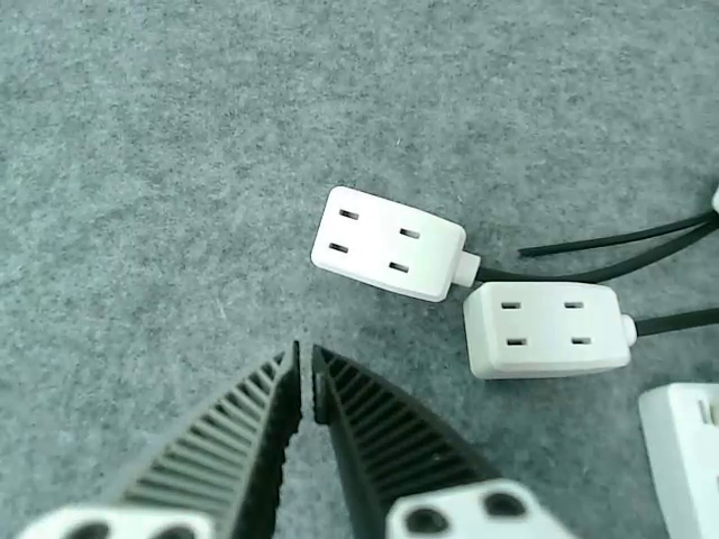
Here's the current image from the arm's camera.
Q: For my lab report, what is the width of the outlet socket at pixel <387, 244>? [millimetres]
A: roughly 29 mm
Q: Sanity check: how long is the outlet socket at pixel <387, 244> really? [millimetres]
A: roughly 57 mm
